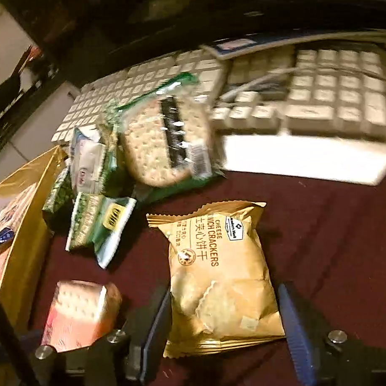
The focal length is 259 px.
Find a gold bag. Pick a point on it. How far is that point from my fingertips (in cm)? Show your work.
Where the fingertips would meet: pixel (230, 290), depth ≈ 12.9 cm
Gold bag: pixel (223, 276), depth ≈ 11.4 cm
Ahead = object depth - fingertip depth = 11.4 - 12.9 = -1.5 cm
Right of the fingertips ≈ -0.3 cm
Down from the fingertips ≈ -1.1 cm
Straight-line distance = √(ahead² + right² + down²) = √((-1.5)² + (-0.3)² + (-1.1)²) = 1.9 cm
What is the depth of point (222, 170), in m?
0.18
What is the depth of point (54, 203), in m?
0.18
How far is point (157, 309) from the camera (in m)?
0.10
